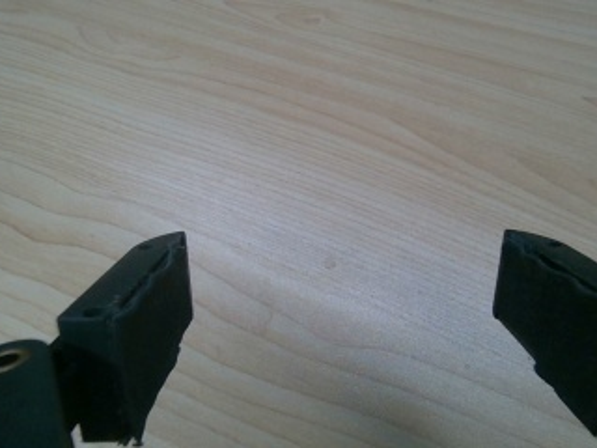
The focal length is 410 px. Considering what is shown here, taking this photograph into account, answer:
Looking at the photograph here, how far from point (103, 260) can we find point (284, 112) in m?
0.11

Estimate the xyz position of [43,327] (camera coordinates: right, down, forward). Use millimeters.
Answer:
(-95, 39, 152)

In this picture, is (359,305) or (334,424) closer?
(334,424)

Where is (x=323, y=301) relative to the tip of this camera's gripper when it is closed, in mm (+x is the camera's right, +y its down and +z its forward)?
(-2, 23, 40)

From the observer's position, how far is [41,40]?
0.818 ft

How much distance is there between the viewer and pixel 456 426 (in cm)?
12.8

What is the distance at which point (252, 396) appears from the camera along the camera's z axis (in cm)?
13.6

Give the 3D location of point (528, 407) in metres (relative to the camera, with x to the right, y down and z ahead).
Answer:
(0.075, 0.060, 0.130)

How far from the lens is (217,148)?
0.640 feet

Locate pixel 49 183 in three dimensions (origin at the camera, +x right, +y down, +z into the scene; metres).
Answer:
(-0.115, -0.019, 0.189)

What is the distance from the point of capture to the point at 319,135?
19.7 centimetres

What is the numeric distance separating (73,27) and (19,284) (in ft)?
0.58

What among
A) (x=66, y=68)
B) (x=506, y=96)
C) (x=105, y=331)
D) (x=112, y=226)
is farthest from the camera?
(x=66, y=68)

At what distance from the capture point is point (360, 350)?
142 millimetres

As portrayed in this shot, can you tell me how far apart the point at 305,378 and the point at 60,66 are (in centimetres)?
22.1

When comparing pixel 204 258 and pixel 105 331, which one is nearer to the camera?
pixel 105 331

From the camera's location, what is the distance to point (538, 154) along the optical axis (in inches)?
7.27

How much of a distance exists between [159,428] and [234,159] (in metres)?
0.11

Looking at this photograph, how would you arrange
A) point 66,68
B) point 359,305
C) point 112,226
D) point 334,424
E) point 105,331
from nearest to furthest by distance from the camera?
point 105,331 < point 334,424 < point 359,305 < point 112,226 < point 66,68

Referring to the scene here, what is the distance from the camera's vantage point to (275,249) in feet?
0.54

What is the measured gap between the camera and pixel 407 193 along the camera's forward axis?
176 millimetres

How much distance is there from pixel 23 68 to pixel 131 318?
23.6cm

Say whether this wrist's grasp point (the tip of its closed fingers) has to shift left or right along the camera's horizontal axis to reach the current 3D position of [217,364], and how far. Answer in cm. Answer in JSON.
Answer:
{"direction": "left", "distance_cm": 4.0}

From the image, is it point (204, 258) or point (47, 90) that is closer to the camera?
point (204, 258)

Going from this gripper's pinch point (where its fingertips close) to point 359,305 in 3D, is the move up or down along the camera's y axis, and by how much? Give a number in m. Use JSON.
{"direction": "down", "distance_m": 0.024}

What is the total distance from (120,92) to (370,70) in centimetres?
13.6

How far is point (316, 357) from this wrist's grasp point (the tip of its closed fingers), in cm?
5.0
